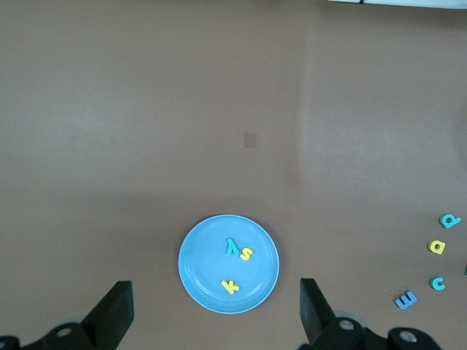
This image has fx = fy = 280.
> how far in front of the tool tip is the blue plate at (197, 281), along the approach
0.392 metres
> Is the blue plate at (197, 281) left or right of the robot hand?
left
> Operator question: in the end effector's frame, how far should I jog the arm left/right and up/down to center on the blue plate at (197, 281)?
0.068 metres to the left and 0.181 metres down
